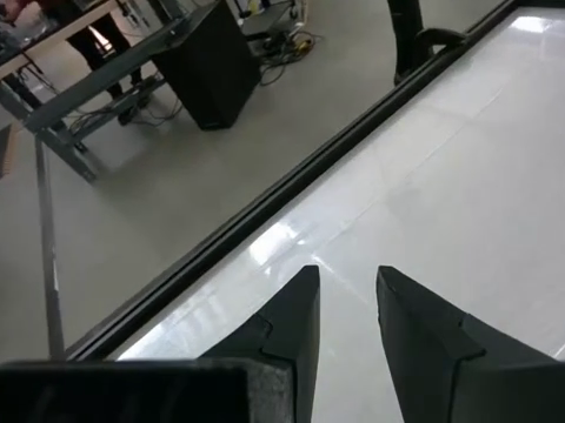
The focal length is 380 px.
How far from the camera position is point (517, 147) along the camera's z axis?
0.382m

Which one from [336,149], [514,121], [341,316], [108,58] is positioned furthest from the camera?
[108,58]

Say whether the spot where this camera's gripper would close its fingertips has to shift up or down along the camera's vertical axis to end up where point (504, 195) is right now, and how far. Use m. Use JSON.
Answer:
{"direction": "up", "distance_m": 0.036}

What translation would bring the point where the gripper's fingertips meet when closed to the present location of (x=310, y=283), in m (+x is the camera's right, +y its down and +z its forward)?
(-0.013, -0.003, -0.019)

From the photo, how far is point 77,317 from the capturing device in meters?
1.895

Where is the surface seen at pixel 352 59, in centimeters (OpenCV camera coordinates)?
(45.4, -98.1, 243.0)

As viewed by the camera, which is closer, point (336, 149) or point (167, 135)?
point (336, 149)

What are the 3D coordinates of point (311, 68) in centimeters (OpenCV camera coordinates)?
(19.9, -96.6, 257.6)

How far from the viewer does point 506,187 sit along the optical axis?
0.356m

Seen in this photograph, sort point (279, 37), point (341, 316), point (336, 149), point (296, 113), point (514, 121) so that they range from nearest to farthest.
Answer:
point (341, 316)
point (514, 121)
point (336, 149)
point (296, 113)
point (279, 37)

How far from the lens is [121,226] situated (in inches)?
88.80

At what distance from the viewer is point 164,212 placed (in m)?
2.169

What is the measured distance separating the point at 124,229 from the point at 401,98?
2.028 meters

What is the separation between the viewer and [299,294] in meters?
0.084

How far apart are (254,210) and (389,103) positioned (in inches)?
9.06

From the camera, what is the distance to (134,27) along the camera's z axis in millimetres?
2644

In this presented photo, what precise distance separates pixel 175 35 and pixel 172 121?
0.723 m

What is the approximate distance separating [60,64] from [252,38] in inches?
53.40

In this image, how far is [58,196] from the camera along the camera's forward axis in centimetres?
286.8

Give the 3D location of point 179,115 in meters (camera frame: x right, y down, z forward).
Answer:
(-0.757, -0.712, 2.907)

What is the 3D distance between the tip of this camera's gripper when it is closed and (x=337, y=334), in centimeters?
24.5

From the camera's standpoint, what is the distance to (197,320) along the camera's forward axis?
0.417 meters

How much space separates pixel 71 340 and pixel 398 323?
2.064 meters

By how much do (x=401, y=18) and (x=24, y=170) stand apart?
3.331 m

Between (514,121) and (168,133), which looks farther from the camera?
(168,133)

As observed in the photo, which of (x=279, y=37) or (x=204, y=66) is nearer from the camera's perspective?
(x=204, y=66)

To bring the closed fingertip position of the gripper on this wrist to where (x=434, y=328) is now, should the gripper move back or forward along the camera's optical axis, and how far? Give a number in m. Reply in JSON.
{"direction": "back", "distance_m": 0.042}
